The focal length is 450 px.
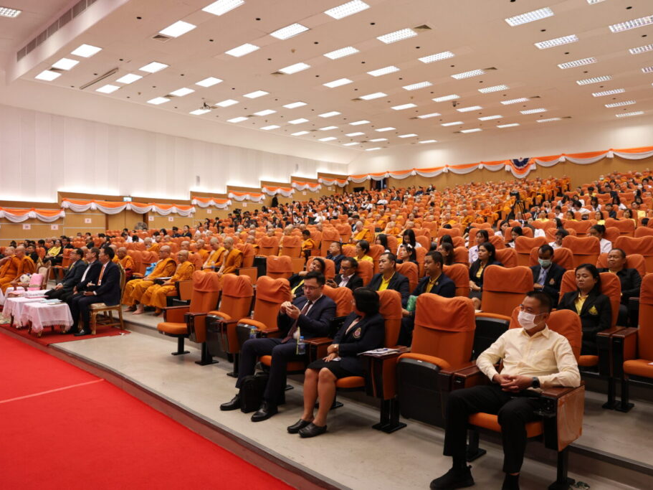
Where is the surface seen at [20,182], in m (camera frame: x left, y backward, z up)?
(11.01, -16.27, 2.24)

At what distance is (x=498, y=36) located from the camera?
34.9ft

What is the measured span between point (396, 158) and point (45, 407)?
24836 millimetres

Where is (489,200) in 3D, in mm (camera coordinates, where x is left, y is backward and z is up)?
(-5420, -14996, 1473)

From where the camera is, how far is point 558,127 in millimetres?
21165

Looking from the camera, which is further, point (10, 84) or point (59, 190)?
point (59, 190)

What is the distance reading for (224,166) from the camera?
22457 mm

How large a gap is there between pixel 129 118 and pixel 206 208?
5.17 m

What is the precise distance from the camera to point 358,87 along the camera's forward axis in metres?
14.6

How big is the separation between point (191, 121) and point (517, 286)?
61.0ft

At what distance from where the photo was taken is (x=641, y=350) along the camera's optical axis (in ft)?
10.4

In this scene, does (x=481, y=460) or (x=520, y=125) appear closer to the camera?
(x=481, y=460)

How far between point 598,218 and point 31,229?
57.8ft

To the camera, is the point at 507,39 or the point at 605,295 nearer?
the point at 605,295

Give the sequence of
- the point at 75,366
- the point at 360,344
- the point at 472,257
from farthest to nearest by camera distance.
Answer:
1. the point at 472,257
2. the point at 75,366
3. the point at 360,344

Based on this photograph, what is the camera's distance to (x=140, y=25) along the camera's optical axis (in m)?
9.96

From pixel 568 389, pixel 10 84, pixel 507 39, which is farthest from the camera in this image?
pixel 10 84

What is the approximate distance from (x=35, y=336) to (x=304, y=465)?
5.17 m

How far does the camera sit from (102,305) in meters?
6.45

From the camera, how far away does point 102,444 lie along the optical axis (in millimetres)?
3106

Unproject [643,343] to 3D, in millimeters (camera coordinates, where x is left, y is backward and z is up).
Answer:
(-2226, -3176, -690)

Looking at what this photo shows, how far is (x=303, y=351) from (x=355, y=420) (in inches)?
24.9

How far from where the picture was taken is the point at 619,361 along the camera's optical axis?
9.88 feet
